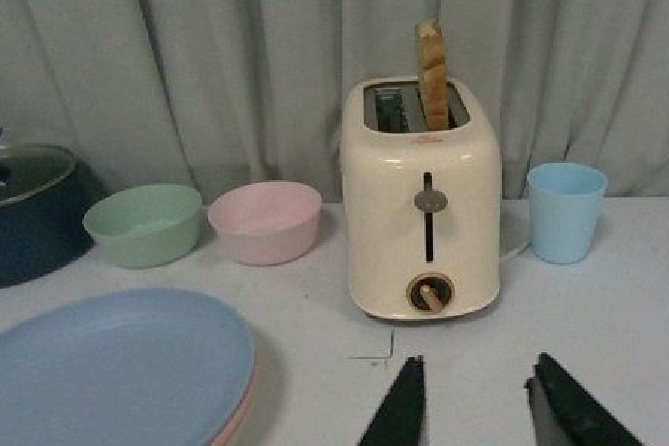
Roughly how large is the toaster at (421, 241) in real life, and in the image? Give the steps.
Real span: about 18.6 cm
Edge pixels: (421, 108), (421, 319)
Apparent span = 319 - 108 = 211 px
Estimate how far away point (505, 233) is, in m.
0.654
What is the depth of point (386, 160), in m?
0.445
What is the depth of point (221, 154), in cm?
67.8
